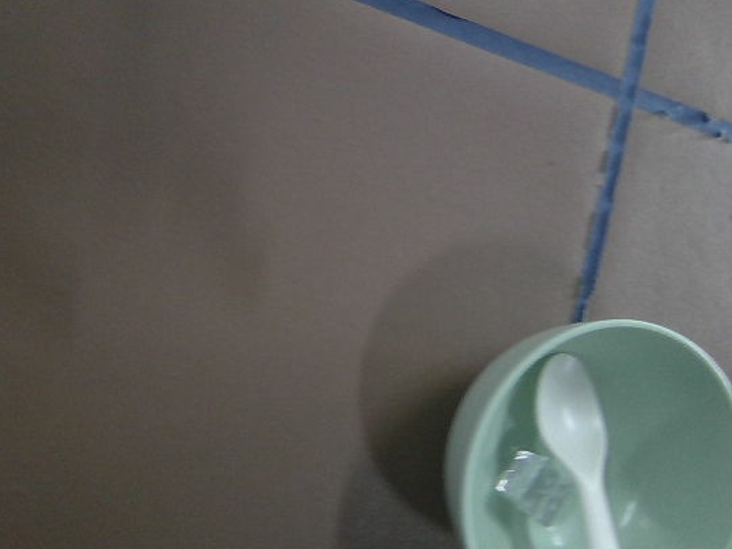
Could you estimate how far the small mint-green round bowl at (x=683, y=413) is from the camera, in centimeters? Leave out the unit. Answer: 27.6
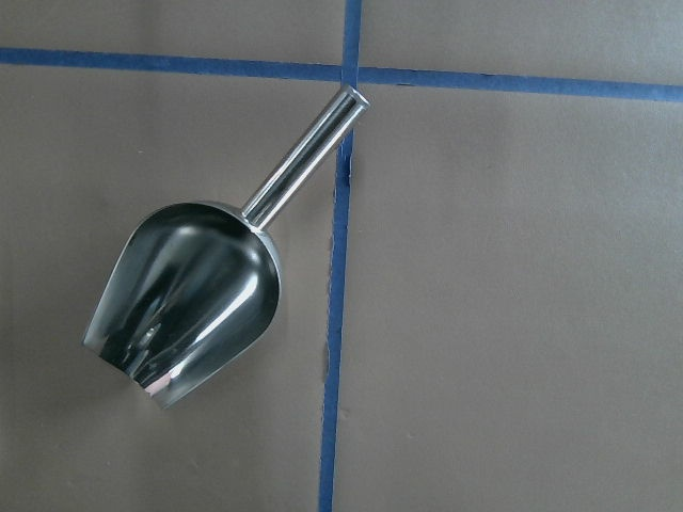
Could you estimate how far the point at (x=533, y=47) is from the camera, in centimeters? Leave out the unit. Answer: 31.6
